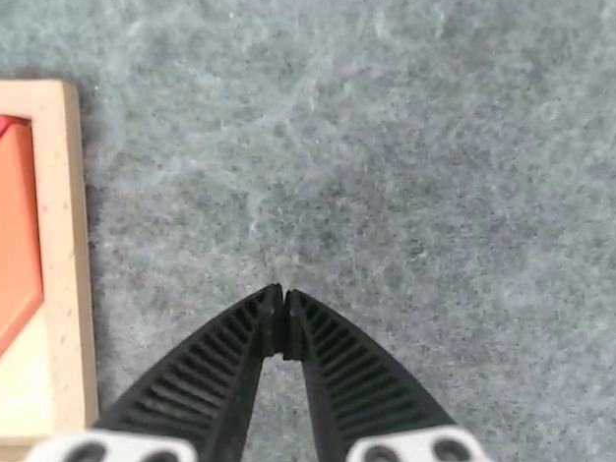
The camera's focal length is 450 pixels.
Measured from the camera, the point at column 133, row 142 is 14 cm away.
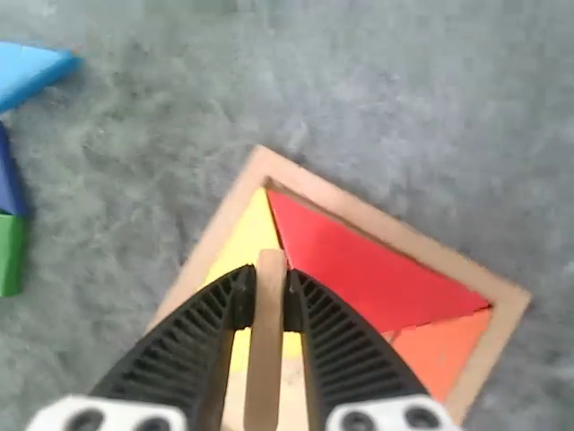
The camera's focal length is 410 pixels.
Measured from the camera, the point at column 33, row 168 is 20 cm away.
